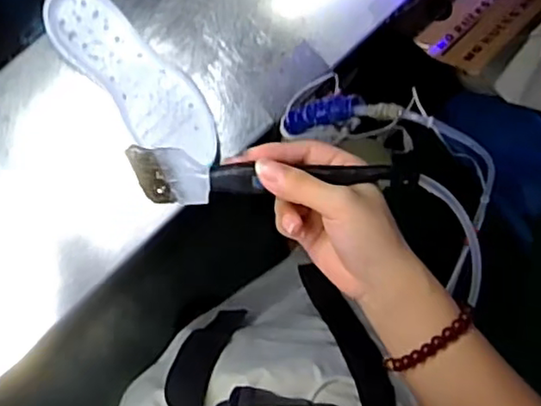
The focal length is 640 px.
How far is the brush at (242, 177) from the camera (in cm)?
39.5
